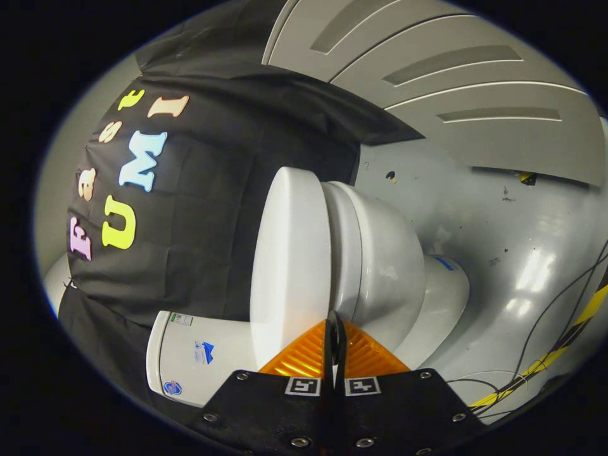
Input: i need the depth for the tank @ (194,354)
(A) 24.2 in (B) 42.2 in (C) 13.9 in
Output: C
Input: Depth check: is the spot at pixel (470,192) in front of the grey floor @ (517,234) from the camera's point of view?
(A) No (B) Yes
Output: A
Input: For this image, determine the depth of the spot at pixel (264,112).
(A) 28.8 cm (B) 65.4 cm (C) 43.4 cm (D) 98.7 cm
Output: D
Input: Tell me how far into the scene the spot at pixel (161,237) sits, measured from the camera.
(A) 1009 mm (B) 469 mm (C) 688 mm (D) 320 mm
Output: A
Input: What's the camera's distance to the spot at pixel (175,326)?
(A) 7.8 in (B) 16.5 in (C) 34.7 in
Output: B
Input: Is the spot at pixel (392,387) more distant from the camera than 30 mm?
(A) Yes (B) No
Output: A
